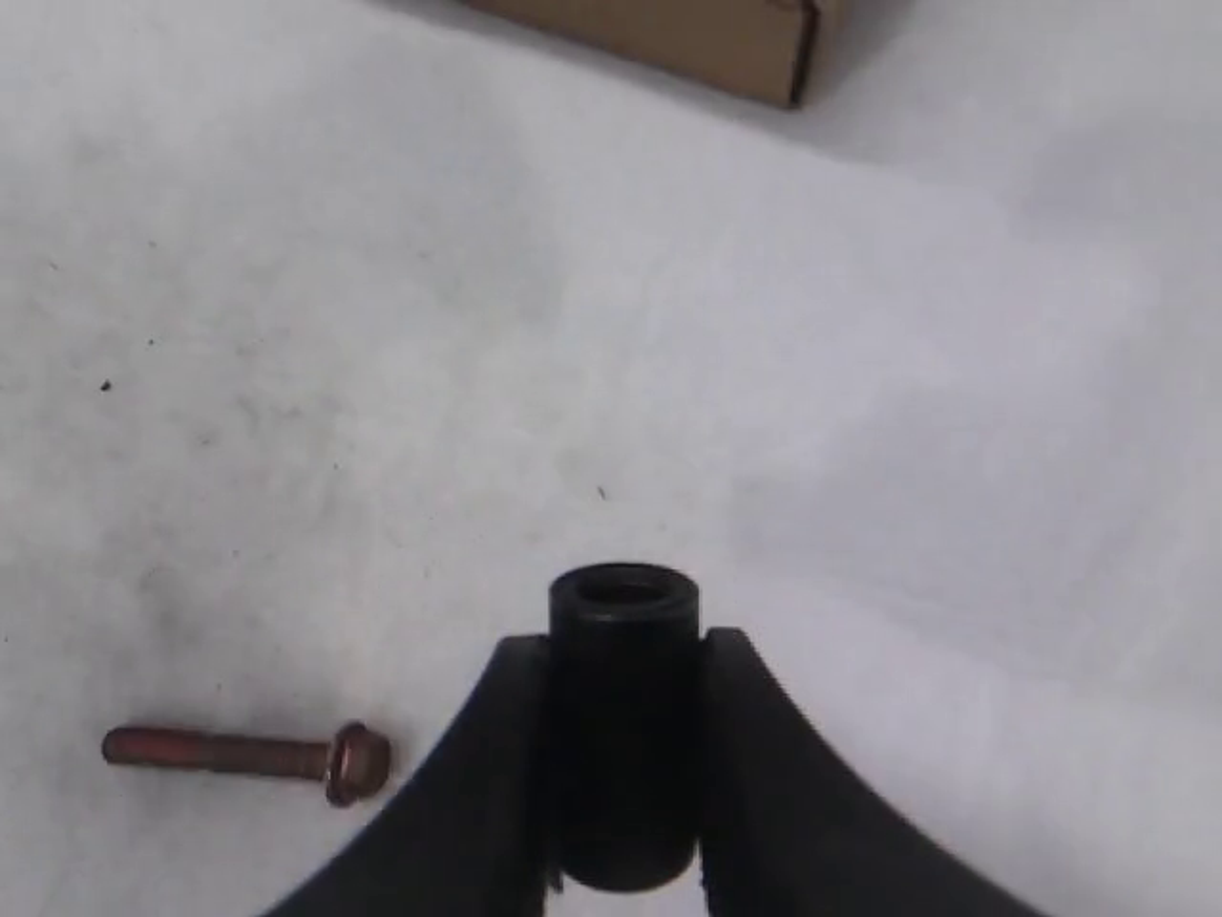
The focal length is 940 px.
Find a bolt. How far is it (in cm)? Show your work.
Pixel: (247, 753)
Opposite edges: (138, 767), (390, 763)
Span in the image = √((390 - 138)² + (767 - 763)²) = 252 px
Real span ≈ 6.6 cm
Depth = focal length × real span / span in the image = 940 × 6.6 / 252 = 24.6 cm
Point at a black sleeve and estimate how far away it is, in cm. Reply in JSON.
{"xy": [621, 746], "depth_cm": 10.2}
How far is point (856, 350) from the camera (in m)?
0.24
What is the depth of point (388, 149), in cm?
26.3
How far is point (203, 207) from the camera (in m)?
0.27
